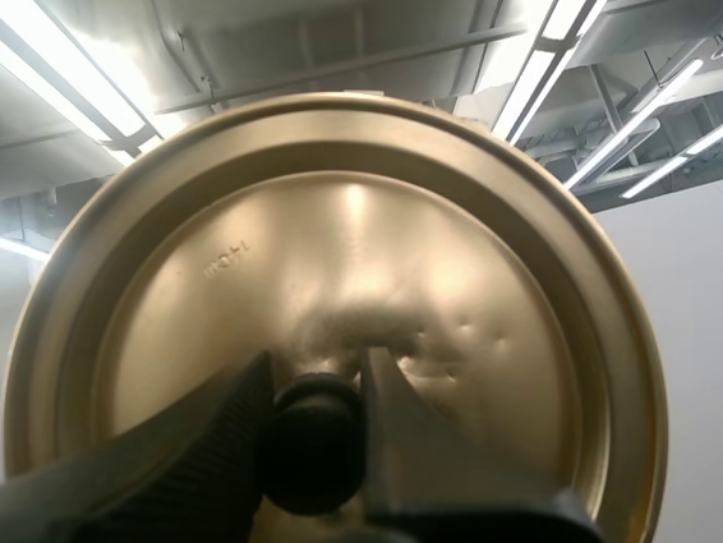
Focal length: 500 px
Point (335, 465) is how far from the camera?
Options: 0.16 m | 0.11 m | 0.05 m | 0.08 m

0.11 m

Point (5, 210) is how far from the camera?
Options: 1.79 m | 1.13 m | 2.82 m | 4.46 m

2.82 m

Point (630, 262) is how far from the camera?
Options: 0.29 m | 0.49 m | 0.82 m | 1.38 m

0.49 m

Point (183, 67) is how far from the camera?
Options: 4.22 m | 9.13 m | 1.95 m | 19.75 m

1.95 m

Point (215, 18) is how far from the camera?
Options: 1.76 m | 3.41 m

1.76 m

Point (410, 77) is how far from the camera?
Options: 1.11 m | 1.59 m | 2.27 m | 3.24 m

2.27 m

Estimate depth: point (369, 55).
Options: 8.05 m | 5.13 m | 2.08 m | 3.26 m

2.08 m

